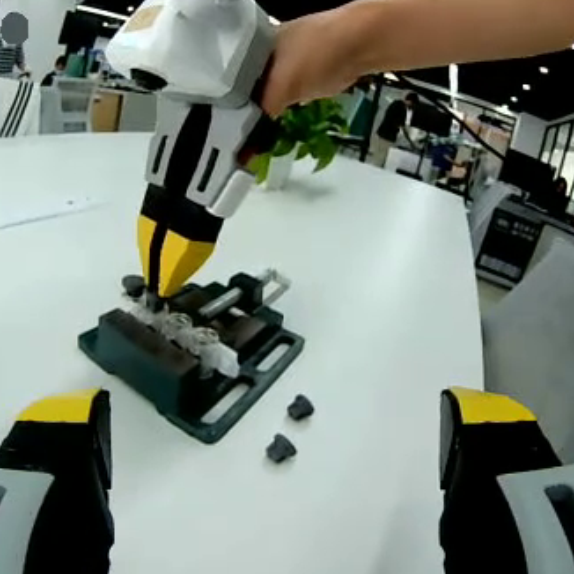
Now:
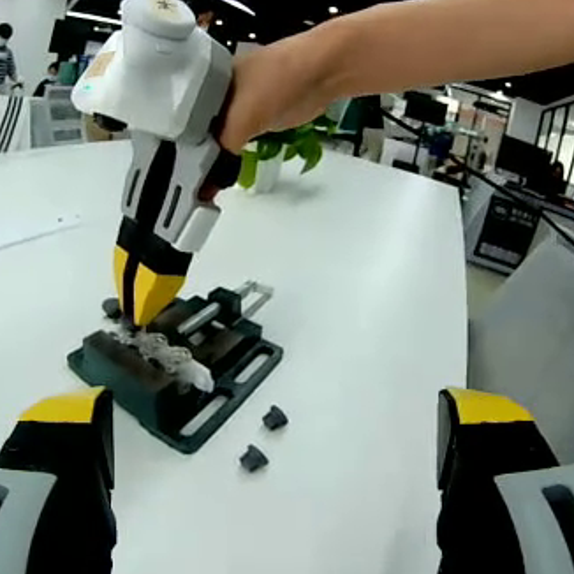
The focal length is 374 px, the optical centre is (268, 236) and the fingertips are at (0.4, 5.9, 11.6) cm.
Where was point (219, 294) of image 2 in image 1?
[240, 280]
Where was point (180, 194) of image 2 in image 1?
[217, 156]
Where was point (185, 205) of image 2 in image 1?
[224, 167]
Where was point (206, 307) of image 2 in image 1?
[227, 292]
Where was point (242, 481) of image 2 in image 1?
[266, 472]
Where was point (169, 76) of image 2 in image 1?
[218, 34]
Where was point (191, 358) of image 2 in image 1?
[217, 340]
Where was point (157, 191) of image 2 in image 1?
[188, 157]
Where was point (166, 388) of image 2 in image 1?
[190, 371]
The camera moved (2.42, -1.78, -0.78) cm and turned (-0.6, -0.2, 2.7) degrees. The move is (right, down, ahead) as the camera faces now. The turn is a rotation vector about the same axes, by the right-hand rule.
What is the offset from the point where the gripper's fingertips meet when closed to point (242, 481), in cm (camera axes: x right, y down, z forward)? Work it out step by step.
Same point in image 1: (266, 472)
Lens distortion: too large to triangulate
Depth by eye ≈ 20.7 cm
Right of the camera ≈ -1.8 cm
Down from the camera ≈ 16.1 cm
Offset = (right, down, depth) - fingertips = (-1.8, 16.1, 20.7) - (0.4, 5.9, 11.6) = (-2.2, 10.2, 9.1) cm
Between the fingers? no
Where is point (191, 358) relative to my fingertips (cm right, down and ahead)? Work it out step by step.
Same point in image 1: (217, 340)
Lens distortion: too large to triangulate
Depth by eye ≈ 24.8 cm
Right of the camera ≈ -5.4 cm
Down from the camera ≈ 8.5 cm
Offset = (right, down, depth) - fingertips = (-5.4, 8.5, 24.8) - (0.4, 5.9, 11.6) = (-5.8, 2.6, 13.2) cm
Between the fingers? no
